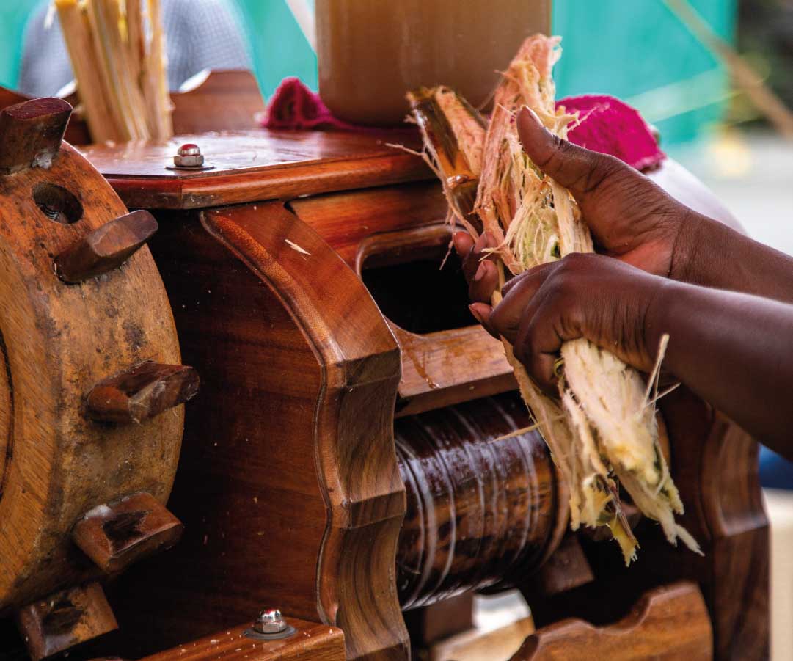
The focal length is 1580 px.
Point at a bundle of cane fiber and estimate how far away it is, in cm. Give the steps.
Location: (535, 237)
Endpoints: (452, 90), (634, 559)
Apparent size = √((634 - 452)² + (559 - 90)²) = 503 px
True size ≈ 33.0 cm
Distance from the camera = focal length × true size / apparent size = 1580 × 33.0 / 503 = 103.7 cm
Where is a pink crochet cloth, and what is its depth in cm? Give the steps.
Location: (591, 128)
Endpoints: (268, 106), (652, 135)
Apparent size = √((652 - 268)² + (135 - 106)²) = 385 px
True size ≈ 31.3 cm
Distance from the camera = focal length × true size / apparent size = 1580 × 31.3 / 385 = 128.5 cm
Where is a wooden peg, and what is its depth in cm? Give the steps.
Location: (141, 392)
Endpoints: (86, 408), (197, 377)
Apparent size = √((197 - 86)² + (408 - 377)²) = 115 px
True size ≈ 6.9 cm
Distance from the camera = focal length × true size / apparent size = 1580 × 6.9 / 115 = 94.8 cm
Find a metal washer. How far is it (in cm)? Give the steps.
Location: (271, 635)
Endpoints: (245, 634), (296, 632)
Apparent size = √((296 - 245)² + (634 - 632)²) = 51 px
True size ≈ 3.3 cm
Distance from the camera = focal length × true size / apparent size = 1580 × 3.3 / 51 = 102.2 cm
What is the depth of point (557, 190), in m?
1.039
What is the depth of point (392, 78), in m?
1.306
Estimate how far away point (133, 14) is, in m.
1.501
